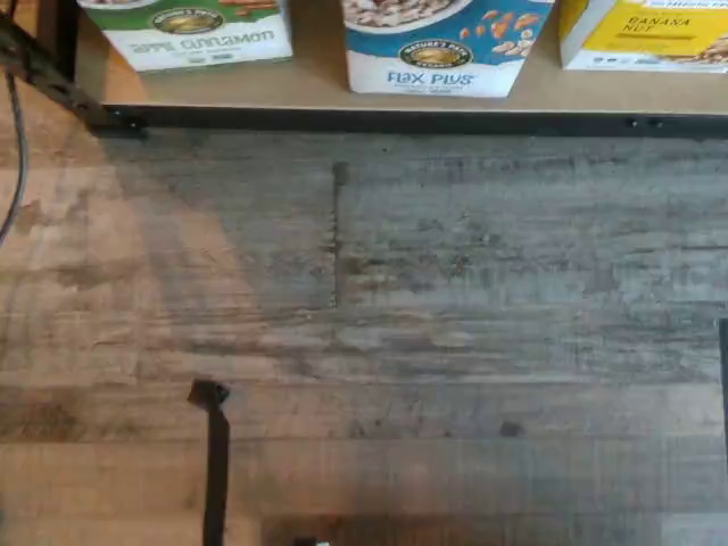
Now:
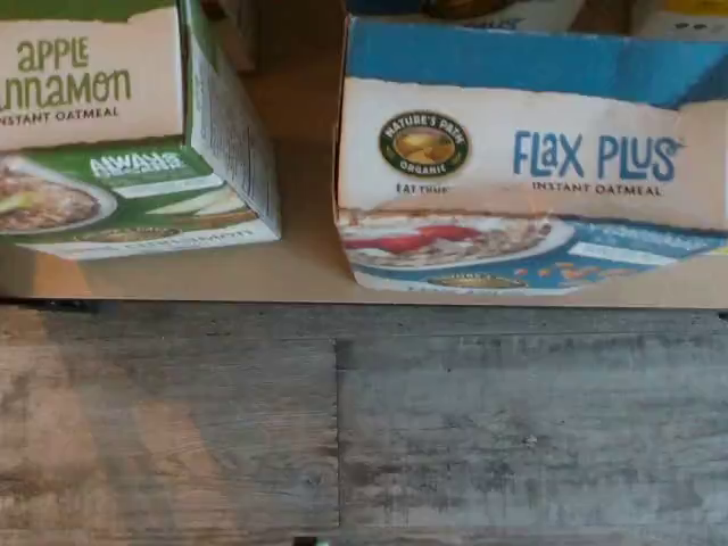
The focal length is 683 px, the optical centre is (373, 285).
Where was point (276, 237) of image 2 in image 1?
[290, 52]
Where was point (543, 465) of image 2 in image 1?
[495, 258]
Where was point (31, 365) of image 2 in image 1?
[92, 182]
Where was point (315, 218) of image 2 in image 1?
[319, 44]
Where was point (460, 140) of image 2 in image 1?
out of view
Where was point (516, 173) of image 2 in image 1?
out of view
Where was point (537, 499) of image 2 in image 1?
[490, 284]
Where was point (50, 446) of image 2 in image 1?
[108, 245]
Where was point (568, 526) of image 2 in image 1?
[513, 304]
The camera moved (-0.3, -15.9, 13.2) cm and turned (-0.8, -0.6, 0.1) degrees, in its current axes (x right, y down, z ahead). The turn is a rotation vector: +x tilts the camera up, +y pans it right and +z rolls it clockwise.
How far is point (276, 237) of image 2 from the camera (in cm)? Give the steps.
In image 1: (290, 52)
Lens distortion: small
Corrected for the turn = (290, 52) rotated by (0.8, 0.6, -0.1) degrees = (296, 42)
Shift in y = 42 - 237 = -195 px
Pixels from centre = 42 - 285 = -243 px
Depth = (focal length * move down - pixels from centre * move ahead) / shift = (683 * (-15.9) - (-243) * 13.2) / (-195) = (-10859.7 - (-3207.6)) / (-195) = -7652.1 / (-195) = 39.2 cm
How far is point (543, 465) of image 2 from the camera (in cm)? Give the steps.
In image 1: (495, 258)
Lens distortion: small
Corrected for the turn = (495, 258) rotated by (0.8, 0.6, -0.1) degrees = (502, 248)
Shift in y = 248 - 465 = -217 px
Pixels from centre = 248 - 285 = -37 px
Depth = (focal length * move down - pixels from centre * move ahead) / shift = (683 * (-15.9) - (-37) * 13.2) / (-217) = (-10859.7 - (-488.4)) / (-217) = -10371.3 / (-217) = 47.8 cm
